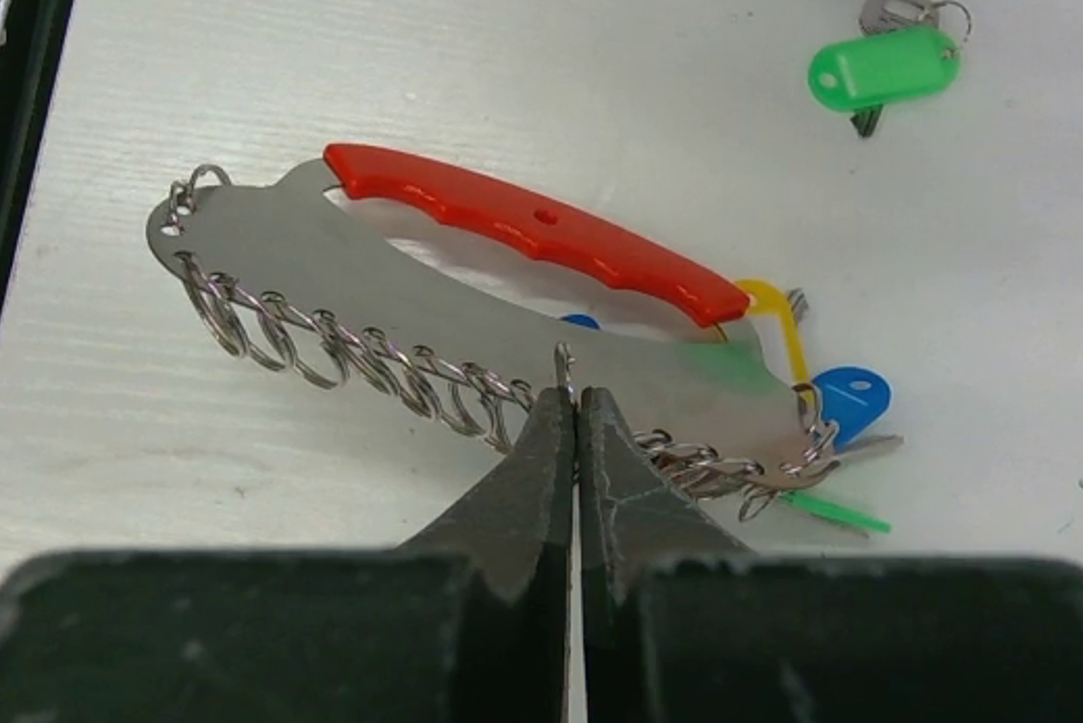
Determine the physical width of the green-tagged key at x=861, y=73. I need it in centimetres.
2.1 centimetres

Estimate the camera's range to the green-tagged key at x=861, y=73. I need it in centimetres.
24.7 centimetres

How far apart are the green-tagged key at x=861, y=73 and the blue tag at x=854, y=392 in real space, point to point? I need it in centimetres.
9.7 centimetres

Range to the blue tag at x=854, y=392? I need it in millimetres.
229 millimetres

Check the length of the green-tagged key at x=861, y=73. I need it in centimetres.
4.9 centimetres

